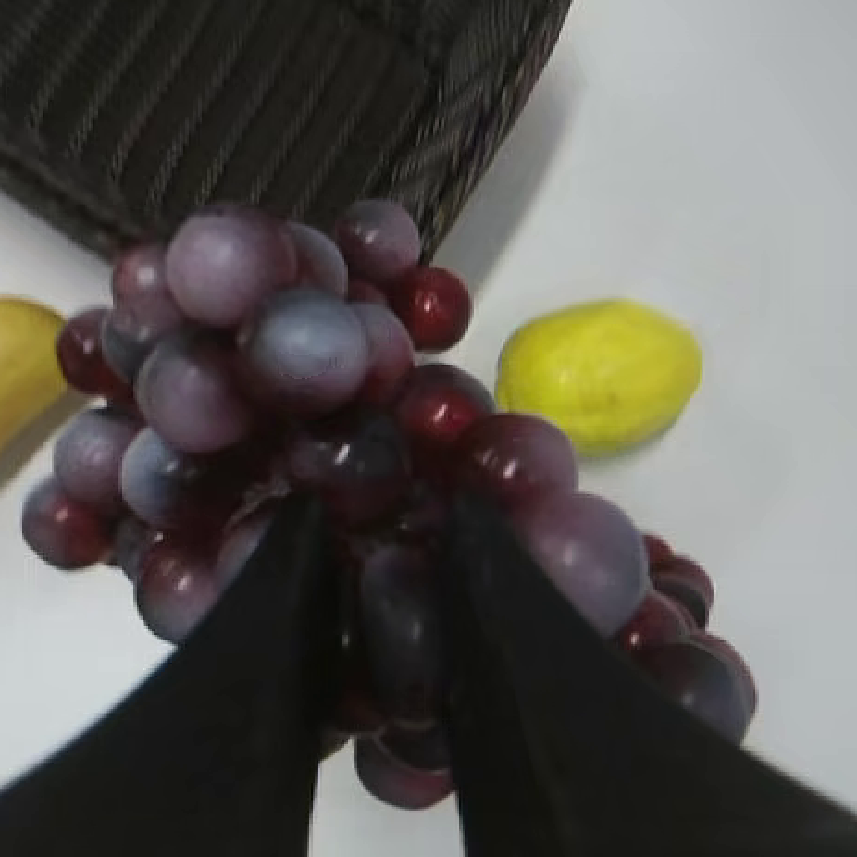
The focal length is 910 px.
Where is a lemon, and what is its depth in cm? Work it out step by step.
Position in the image: (609, 367)
Opposite edges: (523, 326), (676, 415)
Apparent size = sqrt((676 - 523)**2 + (415 - 326)**2) = 177 px
Real size ~ 7.6 cm
Depth = focal length * real size / apparent size = 910 * 7.6 / 177 = 39.1 cm
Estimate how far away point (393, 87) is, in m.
0.44
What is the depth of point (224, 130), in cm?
43.1
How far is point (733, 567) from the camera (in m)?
0.41
